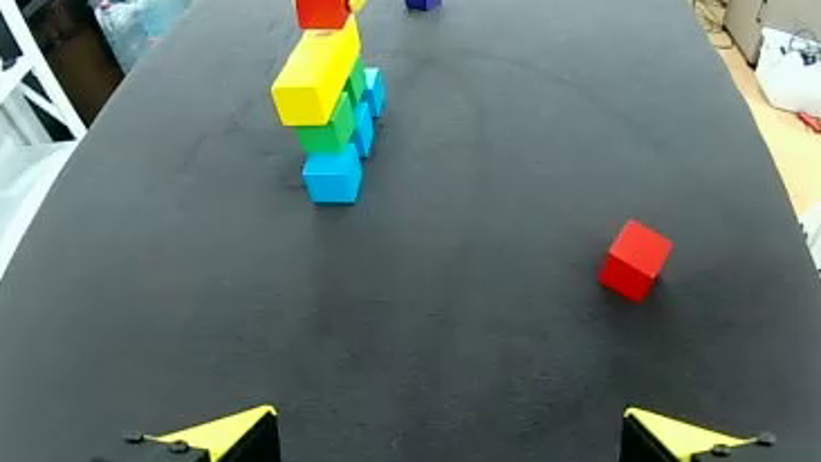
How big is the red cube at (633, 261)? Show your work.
Actual size ≈ 4.2 cm
Edges: (616, 292), (652, 229)
Size in pixels = √((652 − 616)² + (292 − 229)²) = 73 px
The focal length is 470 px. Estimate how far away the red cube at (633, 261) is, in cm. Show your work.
Distance = focal length × actual size / size in pixels = 470 × 4.2 / 73 = 27.0 cm
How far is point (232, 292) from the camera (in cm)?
28.0
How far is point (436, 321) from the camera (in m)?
0.27
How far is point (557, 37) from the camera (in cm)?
43.7
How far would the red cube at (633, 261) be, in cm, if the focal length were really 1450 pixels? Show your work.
Distance = focal length × actual size / size in pixels = 1450 × 4.2 / 73 = 83.4 cm
